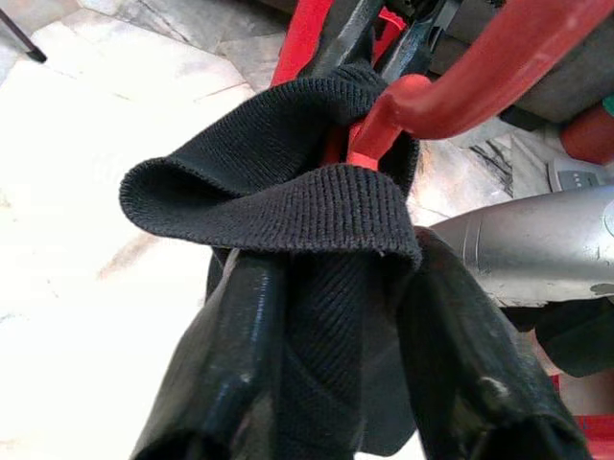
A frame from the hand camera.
Input: What's the 3D distance the point at (22, 356) to the point at (80, 122)? [m] Just the number.
Output: 0.518
Input: How far does the point at (80, 122) lie from the point of view of this shot? [m] Just the number.
Output: 0.886
Input: How far apart, point to point, are the point at (37, 143) and the point at (328, 198)? [m] Just the number.
Output: 0.991
Input: Find the distance between the point at (160, 34) and the point at (428, 281). [m] Just the number.
Output: 1.195
Input: Is the point at (328, 198) more than 0.047 metres from where the picture was taken? Reply YES or NO.
Output: YES.
